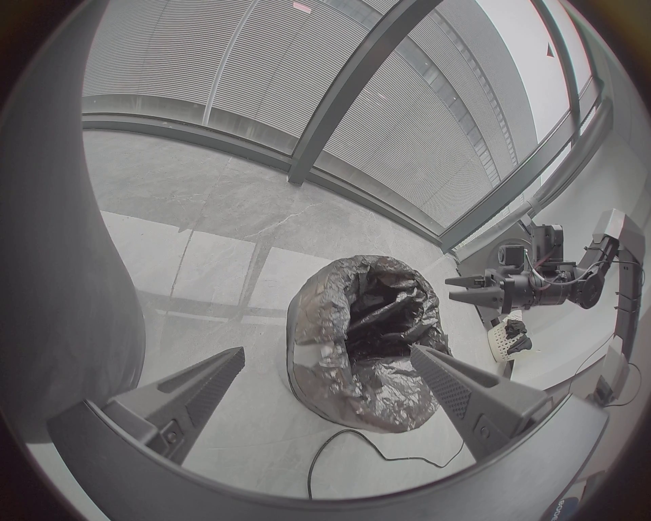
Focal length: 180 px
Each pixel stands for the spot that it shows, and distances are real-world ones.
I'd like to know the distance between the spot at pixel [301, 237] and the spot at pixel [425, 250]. about 1.025 m
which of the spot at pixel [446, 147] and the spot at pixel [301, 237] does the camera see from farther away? the spot at pixel [446, 147]
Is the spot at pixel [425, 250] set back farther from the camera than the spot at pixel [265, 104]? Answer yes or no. yes
